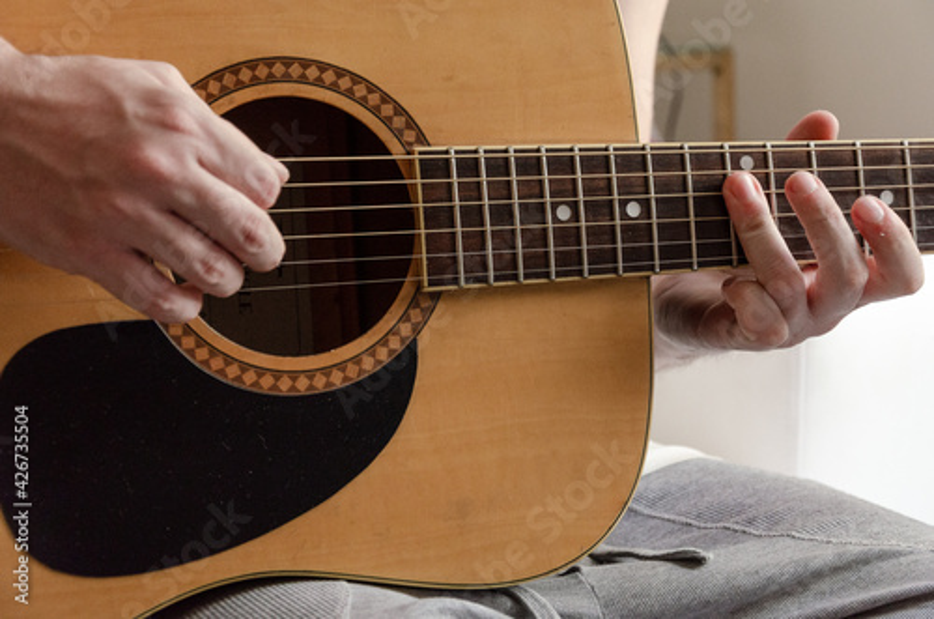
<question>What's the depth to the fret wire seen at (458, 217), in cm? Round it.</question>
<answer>53 cm</answer>
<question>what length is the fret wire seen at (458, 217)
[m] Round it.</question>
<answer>0.06 m</answer>
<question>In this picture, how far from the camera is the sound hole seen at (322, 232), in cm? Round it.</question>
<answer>53 cm</answer>
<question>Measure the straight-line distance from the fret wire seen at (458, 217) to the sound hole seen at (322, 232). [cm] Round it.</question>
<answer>5 cm</answer>
